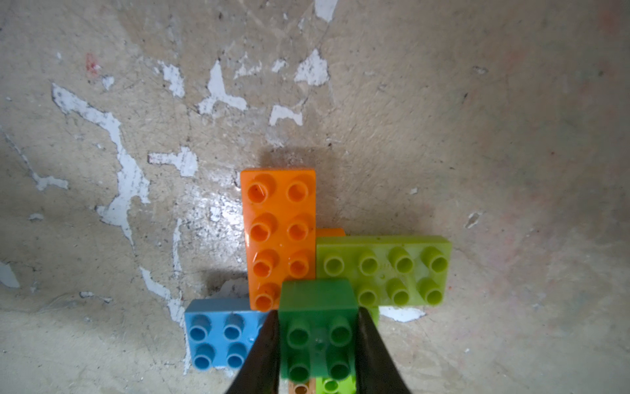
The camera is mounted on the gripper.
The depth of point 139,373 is 13.8 centimetres.
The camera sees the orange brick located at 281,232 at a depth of 9.8 centimetres.
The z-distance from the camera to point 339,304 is 8.9 centimetres.
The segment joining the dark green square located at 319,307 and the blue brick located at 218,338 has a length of 5.9 centimetres.
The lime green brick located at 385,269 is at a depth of 10.4 centimetres.
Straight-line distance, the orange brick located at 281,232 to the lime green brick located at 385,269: 5.1 centimetres.
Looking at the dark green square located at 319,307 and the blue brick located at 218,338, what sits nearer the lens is the dark green square.
